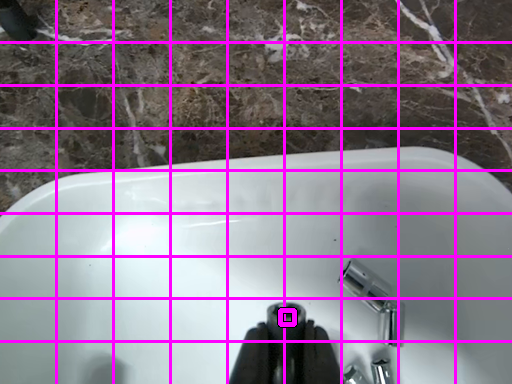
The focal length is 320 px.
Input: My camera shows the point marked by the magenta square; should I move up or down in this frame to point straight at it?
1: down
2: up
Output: 2
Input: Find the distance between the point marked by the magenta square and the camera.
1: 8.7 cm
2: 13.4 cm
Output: 1
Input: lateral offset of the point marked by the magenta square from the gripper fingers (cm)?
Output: right by 0.1 cm
